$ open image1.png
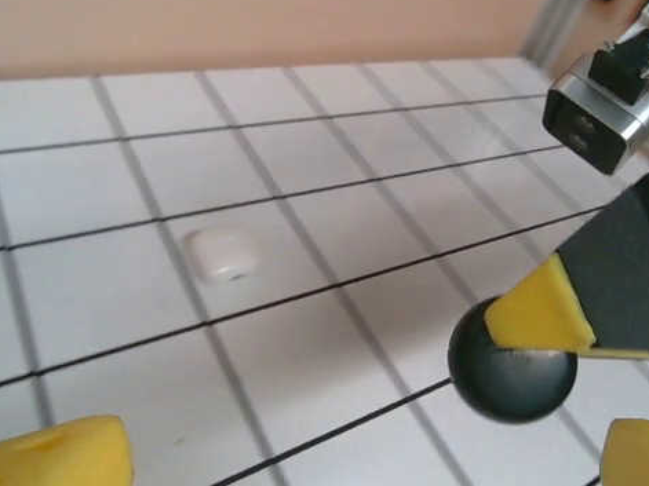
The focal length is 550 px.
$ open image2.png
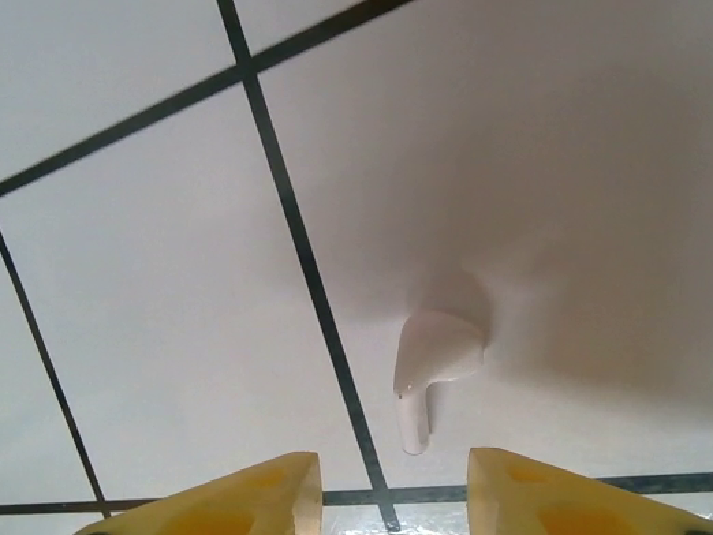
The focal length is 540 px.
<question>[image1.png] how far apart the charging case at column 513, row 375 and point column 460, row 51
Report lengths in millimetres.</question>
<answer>Around 651 mm</answer>
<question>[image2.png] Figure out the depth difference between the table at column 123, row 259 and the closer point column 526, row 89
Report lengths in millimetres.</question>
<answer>Around 51 mm</answer>
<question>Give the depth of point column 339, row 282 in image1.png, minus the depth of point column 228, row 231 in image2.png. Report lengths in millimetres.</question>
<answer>285 mm</answer>
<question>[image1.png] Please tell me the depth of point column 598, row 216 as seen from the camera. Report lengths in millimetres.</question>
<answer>Around 183 mm</answer>
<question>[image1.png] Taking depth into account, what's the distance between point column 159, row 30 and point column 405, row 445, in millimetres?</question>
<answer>Around 437 mm</answer>
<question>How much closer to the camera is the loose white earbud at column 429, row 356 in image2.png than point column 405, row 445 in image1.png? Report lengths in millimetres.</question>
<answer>225 mm</answer>
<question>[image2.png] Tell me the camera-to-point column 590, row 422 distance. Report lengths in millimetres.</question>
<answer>Around 100 mm</answer>
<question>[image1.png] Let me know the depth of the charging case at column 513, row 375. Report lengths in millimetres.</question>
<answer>Around 203 mm</answer>
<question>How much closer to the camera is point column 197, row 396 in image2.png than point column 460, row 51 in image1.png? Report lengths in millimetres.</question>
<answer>613 mm</answer>
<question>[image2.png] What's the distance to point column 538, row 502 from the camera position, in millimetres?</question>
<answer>Around 68 mm</answer>
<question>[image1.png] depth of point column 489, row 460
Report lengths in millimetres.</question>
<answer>Around 334 mm</answer>
